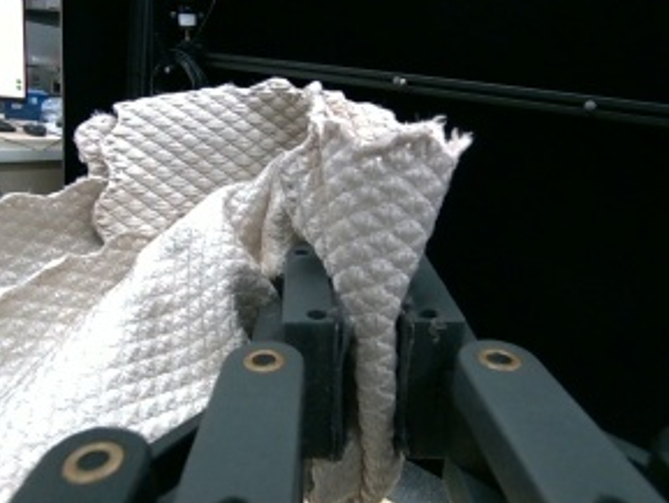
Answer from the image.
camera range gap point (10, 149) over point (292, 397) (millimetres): 1382
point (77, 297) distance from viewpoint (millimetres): 128
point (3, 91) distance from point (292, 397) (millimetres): 2047
